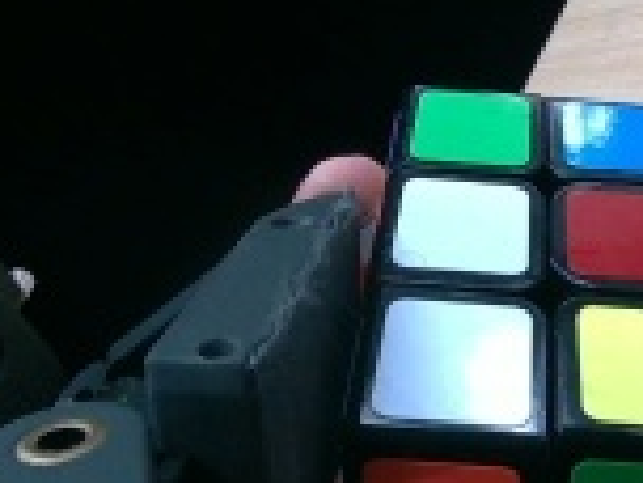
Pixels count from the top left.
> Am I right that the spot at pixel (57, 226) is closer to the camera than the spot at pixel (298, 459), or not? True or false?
false
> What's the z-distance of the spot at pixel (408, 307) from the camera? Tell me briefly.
Estimated at 0.086 m.
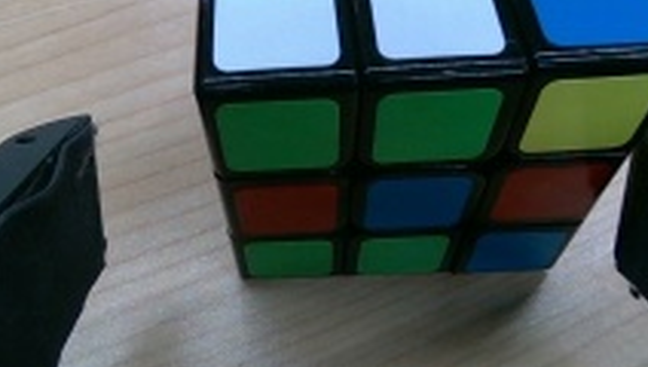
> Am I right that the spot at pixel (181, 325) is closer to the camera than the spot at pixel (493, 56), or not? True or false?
false
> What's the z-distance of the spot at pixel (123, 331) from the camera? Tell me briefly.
Estimated at 0.117 m.
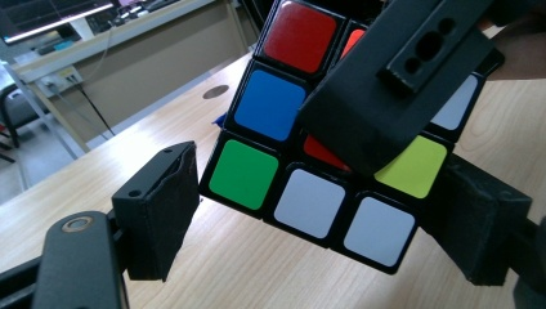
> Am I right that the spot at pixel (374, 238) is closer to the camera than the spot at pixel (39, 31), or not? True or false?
true
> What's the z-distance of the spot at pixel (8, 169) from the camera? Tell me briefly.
Estimated at 2.288 m.
